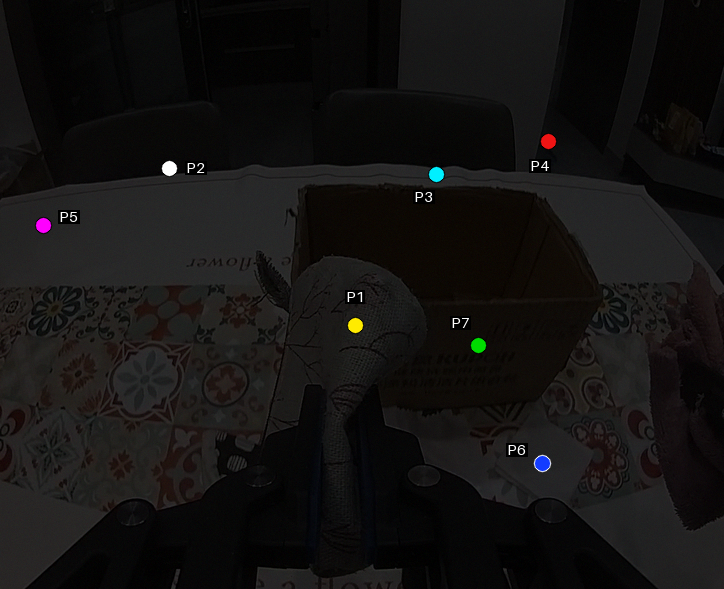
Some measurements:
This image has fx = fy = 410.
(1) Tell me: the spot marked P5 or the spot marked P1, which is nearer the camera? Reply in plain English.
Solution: The spot marked P1, by the look of it.
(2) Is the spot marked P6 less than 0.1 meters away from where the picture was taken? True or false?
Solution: False
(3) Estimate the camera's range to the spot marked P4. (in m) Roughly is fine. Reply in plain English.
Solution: Depth: 2.67 meters.
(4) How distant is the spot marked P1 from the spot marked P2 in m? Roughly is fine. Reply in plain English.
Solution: Best guess: 0.75 meters.
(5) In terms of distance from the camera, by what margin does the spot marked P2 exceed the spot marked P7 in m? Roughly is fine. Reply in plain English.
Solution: by 0.41 meters
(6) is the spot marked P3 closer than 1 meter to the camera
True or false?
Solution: True
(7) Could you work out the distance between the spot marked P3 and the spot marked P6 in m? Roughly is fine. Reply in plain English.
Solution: Around 0.52 meters.
